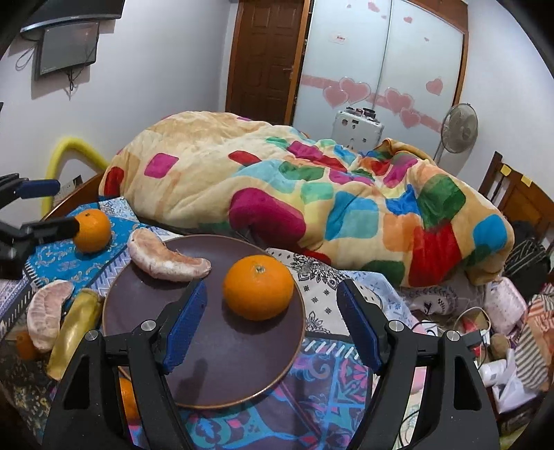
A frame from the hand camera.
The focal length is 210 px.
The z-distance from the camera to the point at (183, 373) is 13 centimeters.
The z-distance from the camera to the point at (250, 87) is 215 centimeters.
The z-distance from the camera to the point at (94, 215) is 22 centimeters.
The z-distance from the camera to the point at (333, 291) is 22 centimeters.
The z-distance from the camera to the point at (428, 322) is 39 centimeters.
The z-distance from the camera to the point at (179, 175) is 47 centimeters.
